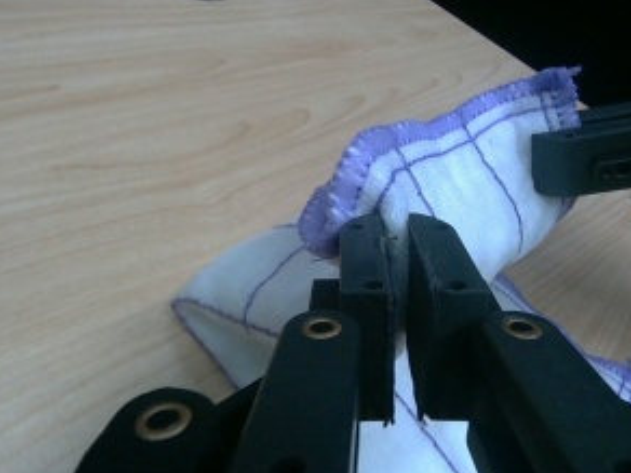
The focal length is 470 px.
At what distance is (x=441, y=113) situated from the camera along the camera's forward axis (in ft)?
1.077

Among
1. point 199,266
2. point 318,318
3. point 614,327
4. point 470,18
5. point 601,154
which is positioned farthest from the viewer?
point 470,18

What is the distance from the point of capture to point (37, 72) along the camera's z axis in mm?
251

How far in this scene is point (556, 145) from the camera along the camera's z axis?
14.9cm

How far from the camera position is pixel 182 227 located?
204 mm

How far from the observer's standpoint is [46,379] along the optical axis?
150 millimetres

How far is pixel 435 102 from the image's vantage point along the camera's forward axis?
336 millimetres

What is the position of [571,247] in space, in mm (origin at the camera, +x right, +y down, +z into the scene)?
(148, 6, 260)

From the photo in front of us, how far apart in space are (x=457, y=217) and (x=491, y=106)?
5.2cm

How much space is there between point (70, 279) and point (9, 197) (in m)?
0.049

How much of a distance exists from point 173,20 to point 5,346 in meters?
0.247

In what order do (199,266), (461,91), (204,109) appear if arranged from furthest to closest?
1. (461,91)
2. (204,109)
3. (199,266)

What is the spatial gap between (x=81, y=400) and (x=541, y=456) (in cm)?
14.0

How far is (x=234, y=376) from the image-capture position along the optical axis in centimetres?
16.1

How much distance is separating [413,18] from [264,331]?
1.277ft

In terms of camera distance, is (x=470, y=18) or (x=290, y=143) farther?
(x=470, y=18)

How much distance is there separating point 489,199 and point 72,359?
0.143 m

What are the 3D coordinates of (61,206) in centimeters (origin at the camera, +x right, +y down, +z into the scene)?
(-10.2, -1.2, 19.7)

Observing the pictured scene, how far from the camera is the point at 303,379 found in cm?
6.1

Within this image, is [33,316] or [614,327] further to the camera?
[614,327]

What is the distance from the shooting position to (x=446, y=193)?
0.125m

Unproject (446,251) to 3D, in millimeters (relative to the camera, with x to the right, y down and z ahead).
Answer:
(25, 3, 87)

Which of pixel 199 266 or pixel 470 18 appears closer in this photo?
pixel 199 266
